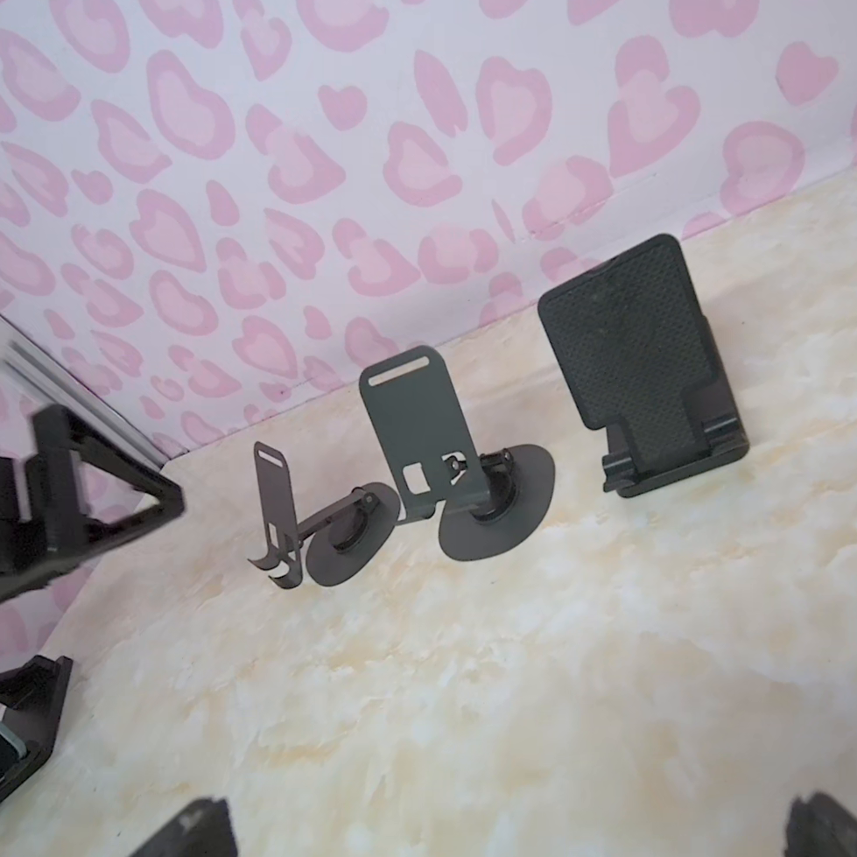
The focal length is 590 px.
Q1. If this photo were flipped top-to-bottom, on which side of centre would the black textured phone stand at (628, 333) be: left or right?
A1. Right

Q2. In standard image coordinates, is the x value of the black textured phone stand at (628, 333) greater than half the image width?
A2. Yes

